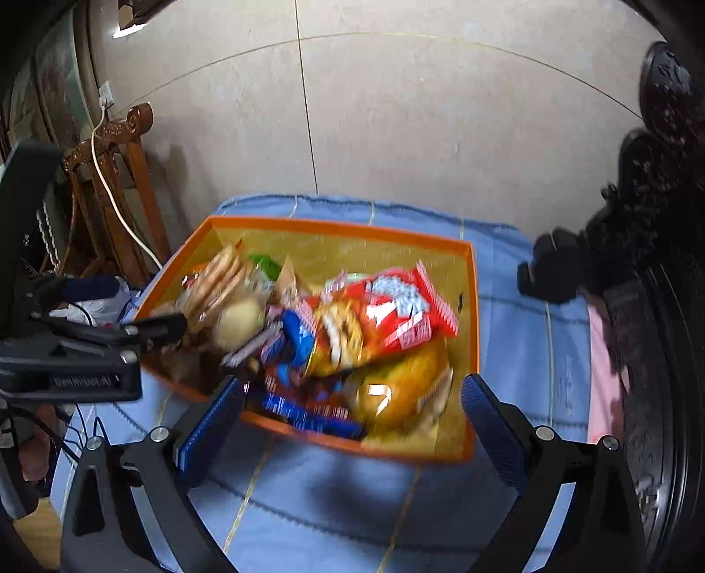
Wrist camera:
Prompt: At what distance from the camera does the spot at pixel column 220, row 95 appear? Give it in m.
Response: About 0.347 meters from the camera.

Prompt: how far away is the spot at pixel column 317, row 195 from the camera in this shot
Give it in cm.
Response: 47.9 centimeters.

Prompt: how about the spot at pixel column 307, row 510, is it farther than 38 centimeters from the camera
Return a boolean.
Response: False

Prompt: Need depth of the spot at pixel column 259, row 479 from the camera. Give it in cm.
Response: Somewhere near 23.1 centimeters.

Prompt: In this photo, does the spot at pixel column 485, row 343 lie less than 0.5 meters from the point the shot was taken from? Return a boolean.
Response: True

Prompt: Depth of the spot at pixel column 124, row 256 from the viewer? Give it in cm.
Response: 58.9 centimeters.

